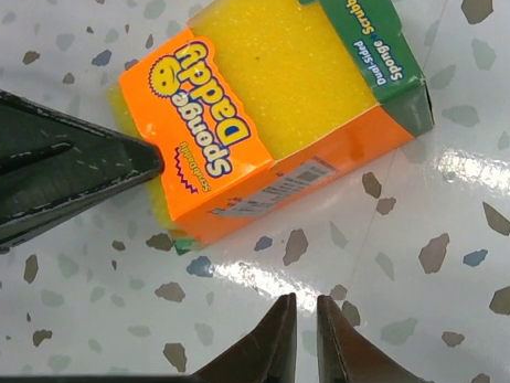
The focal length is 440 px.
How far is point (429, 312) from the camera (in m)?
0.212
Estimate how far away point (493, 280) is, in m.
0.202
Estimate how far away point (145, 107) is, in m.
0.182
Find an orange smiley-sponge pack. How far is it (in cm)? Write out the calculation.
Pixel: (291, 82)
Edges: (158, 147), (399, 23)
Size in pixels = √((399 - 158)² + (147 - 23)²) = 271 px
Real size ≈ 10.5 cm
Distance from the camera = focal length × real size / size in pixels = 440 × 10.5 / 271 = 17.0 cm
